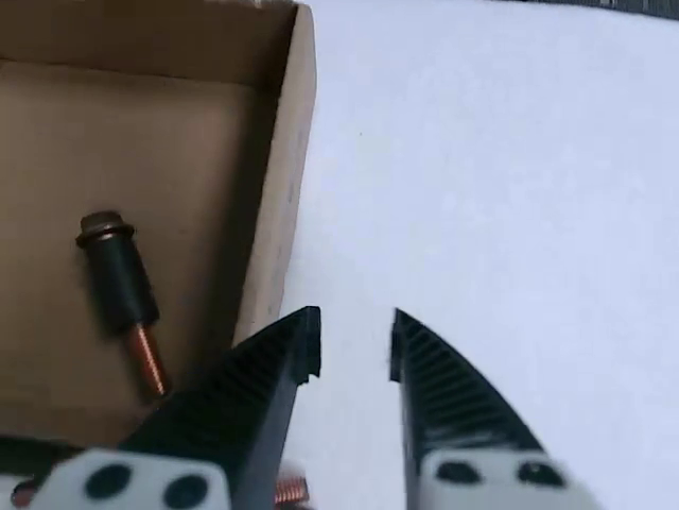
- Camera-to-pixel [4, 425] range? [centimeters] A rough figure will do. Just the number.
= 16
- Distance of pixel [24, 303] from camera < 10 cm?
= no
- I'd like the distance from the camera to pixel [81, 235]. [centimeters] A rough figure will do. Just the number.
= 19
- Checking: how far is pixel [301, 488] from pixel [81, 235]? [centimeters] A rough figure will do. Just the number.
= 13
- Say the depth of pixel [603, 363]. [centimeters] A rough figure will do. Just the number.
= 19
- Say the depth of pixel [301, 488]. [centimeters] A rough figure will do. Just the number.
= 17
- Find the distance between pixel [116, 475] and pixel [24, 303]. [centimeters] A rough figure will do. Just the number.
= 16
